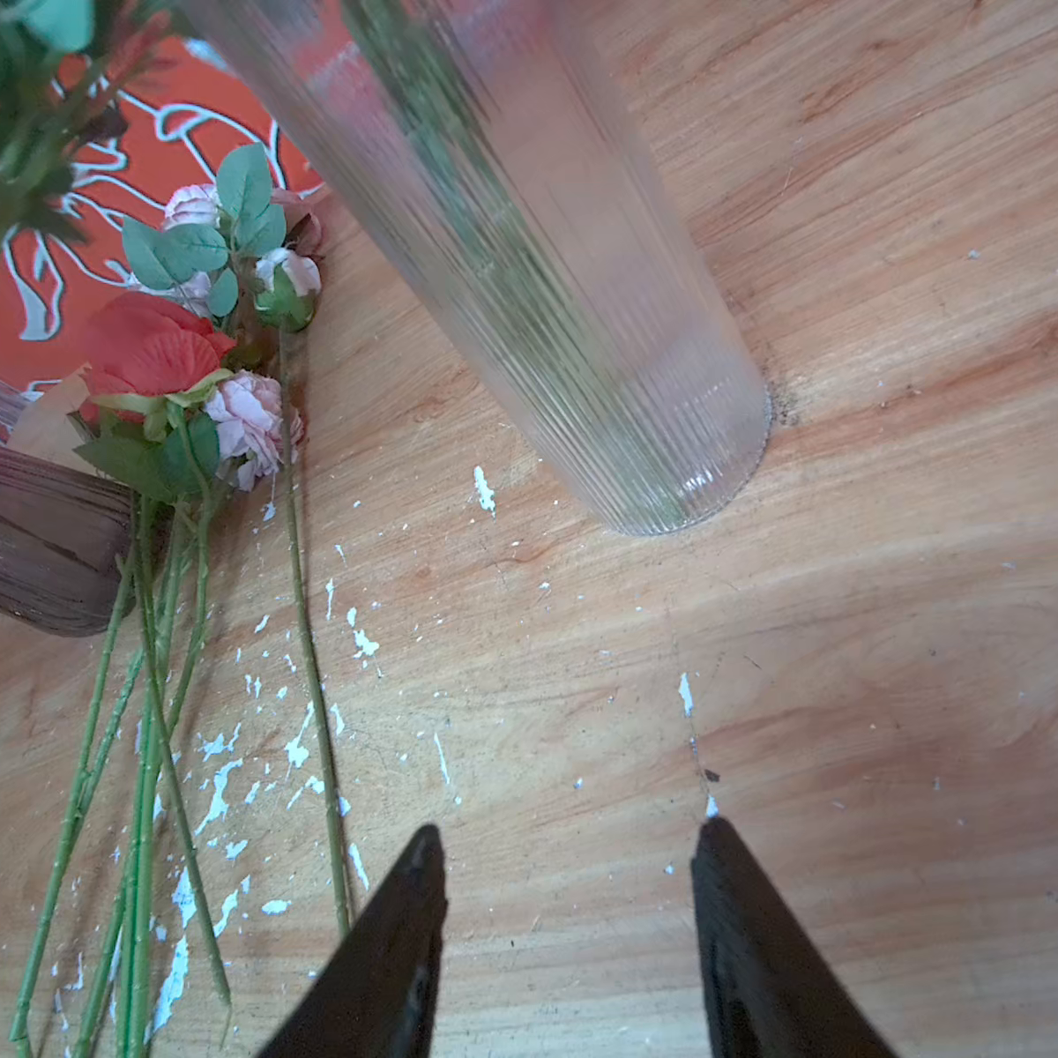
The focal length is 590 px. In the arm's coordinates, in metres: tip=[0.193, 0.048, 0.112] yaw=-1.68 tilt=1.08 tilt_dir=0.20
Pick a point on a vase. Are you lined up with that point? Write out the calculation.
Vase: pixel (455, 115)
Going straight down, the gripper lands at: (746, 859)
Error right in the image ≈ -0.002 m
Error up in the image ≈ 0.129 m
Image right, in the arm's axes = (cos(yaw), sin(yaw)) = (cos(-1.68), sin(-1.68)) = (-0.109, -0.994)
Image up, in the arm's axes = (-sin(yaw), cos(yaw)) = (0.994, -0.109)
Move = error right × image right + error up × image up = -0.002 × (-0.109, -0.994) + 0.129 × (0.994, -0.109) = (0.128, -0.012) m
New position = tip + move = (0.193, 0.048) + (0.128, -0.012) = (0.321, 0.036) m
Length of the move = √(0.128² + (-0.012)²) = 0.129 m
Lined up (within 0.02 m)? 0.129 ≥ 0.02, so no
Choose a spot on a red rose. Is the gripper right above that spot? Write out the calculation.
Red rose: pixel (155, 346)
Going straight down, the gripper lands at: (746, 859)
Error right in the image ≈ -0.288 m
Error up in the image ≈ 0.254 m
Image right, in the arm's axes = (cos(yaw), sin(yaw)) = (cos(-1.68), sin(-1.68)) = (-0.109, -0.994)
Image up, in the arm's axes = (-sin(yaw), cos(yaw)) = (0.994, -0.109)
Move = error right × image right + error up × image up = -0.288 × (-0.109, -0.994) + 0.254 × (0.994, -0.109) = (0.284, 0.259) m
New position = tip + move = (0.193, 0.048) + (0.284, 0.259) = (0.477, 0.307) m
Length of the move = √(0.284² + 0.259²) = 0.384 m
Lined up (within 0.02 m)? 0.384 ≥ 0.02, so no
